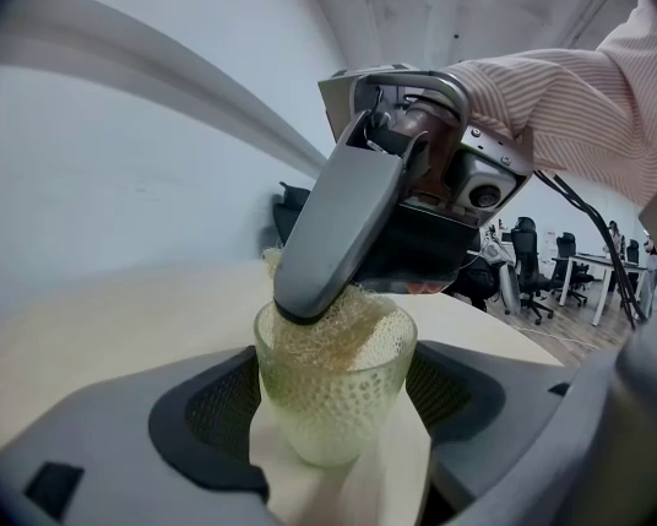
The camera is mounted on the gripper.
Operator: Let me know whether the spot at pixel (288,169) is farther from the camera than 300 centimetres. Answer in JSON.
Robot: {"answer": false}
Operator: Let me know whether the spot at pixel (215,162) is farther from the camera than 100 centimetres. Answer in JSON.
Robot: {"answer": false}
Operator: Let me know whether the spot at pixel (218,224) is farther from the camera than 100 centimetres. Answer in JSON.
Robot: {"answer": false}
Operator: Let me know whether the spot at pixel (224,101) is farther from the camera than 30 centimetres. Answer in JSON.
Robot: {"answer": true}
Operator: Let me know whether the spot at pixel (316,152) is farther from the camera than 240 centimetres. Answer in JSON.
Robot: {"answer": false}
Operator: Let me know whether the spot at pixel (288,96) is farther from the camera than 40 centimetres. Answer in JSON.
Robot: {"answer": true}
